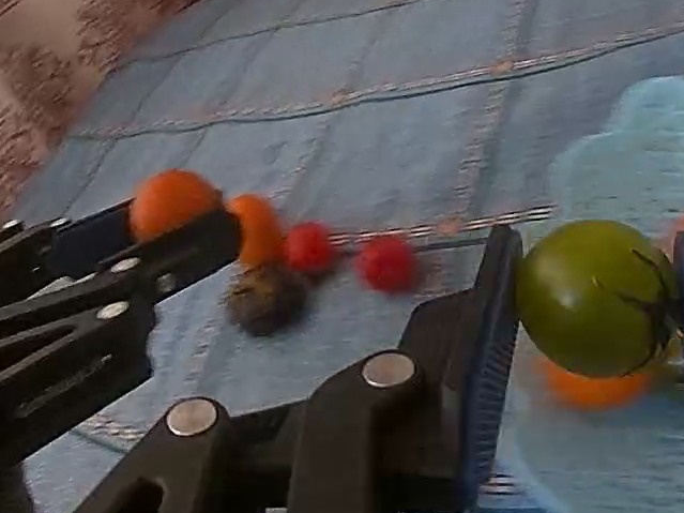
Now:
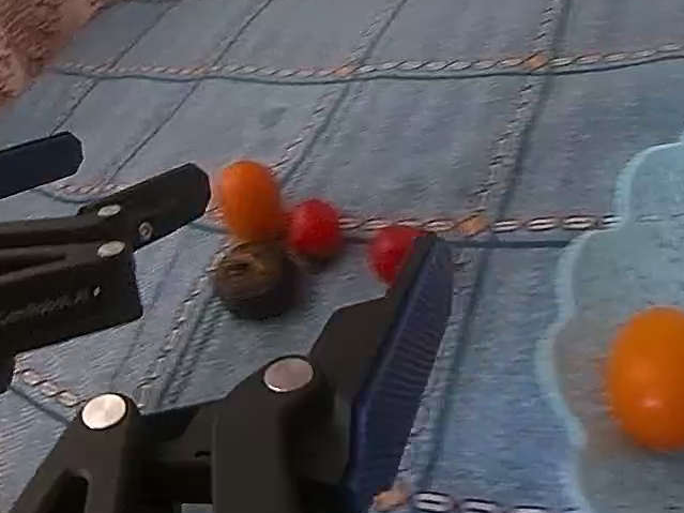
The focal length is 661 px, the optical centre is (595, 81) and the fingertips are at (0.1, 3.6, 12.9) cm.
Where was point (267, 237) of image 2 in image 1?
[269, 261]
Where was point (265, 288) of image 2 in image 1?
[271, 306]
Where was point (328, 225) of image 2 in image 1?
[320, 244]
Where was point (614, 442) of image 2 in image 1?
[553, 408]
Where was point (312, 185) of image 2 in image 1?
[308, 210]
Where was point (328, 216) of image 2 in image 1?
[320, 236]
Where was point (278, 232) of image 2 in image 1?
[279, 256]
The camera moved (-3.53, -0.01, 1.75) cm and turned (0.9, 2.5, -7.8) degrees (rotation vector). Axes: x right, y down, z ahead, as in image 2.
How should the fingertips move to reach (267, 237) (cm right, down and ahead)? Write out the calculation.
Same point in image 1: (269, 261)
Lens distortion: too large to triangulate
Depth ≈ 25.3 cm
Right of the camera ≈ -14.1 cm
Down from the camera ≈ 6.7 cm
Offset = (right, down, depth) - fingertips = (-14.1, 6.7, 25.3) - (0.1, 3.6, 12.9) = (-14.2, 3.1, 12.4) cm
Between the fingers? no
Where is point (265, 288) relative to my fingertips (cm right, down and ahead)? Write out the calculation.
Same point in image 1: (271, 306)
Lens distortion: too large to triangulate
Depth ≈ 22.8 cm
Right of the camera ≈ -13.0 cm
Down from the camera ≈ 8.2 cm
Offset = (right, down, depth) - fingertips = (-13.0, 8.2, 22.8) - (0.1, 3.6, 12.9) = (-13.1, 4.6, 9.9) cm
Between the fingers? no
